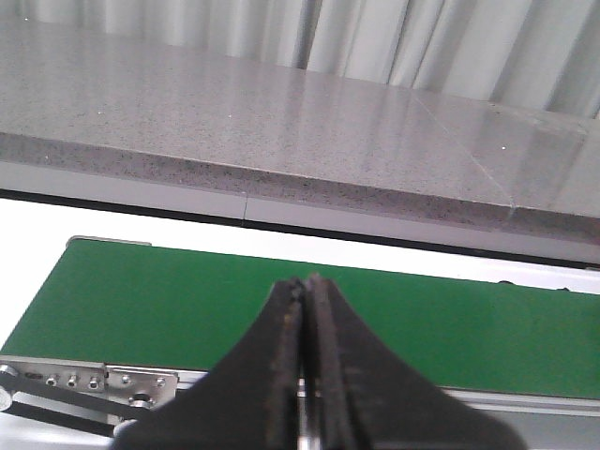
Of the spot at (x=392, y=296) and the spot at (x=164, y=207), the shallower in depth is the spot at (x=392, y=296).
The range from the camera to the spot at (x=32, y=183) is 0.618 m.
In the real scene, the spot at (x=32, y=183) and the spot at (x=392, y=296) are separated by 0.490 m, point to point.
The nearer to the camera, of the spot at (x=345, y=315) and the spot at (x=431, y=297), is the spot at (x=345, y=315).
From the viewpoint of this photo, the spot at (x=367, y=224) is 0.673 m away.
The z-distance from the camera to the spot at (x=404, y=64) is 1.202 m.
